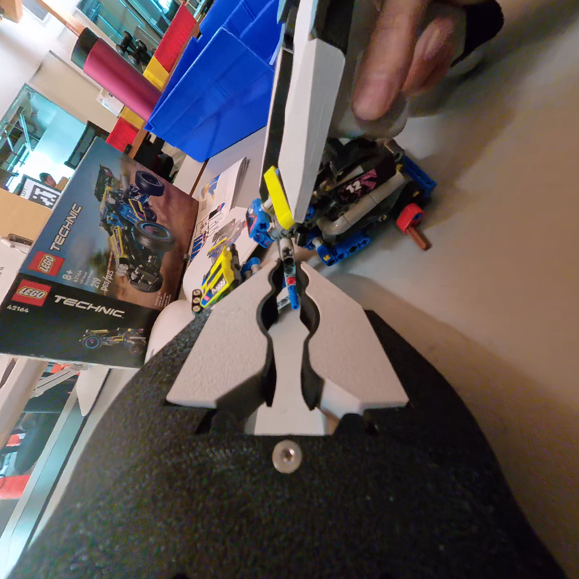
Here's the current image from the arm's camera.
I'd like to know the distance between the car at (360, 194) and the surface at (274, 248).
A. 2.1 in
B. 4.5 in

B

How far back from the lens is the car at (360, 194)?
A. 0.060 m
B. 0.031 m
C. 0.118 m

C

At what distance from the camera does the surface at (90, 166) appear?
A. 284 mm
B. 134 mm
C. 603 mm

A

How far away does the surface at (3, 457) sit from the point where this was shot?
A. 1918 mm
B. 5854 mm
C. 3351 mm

A

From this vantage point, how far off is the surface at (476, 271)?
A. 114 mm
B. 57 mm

A

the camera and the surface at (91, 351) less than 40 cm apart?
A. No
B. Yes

B

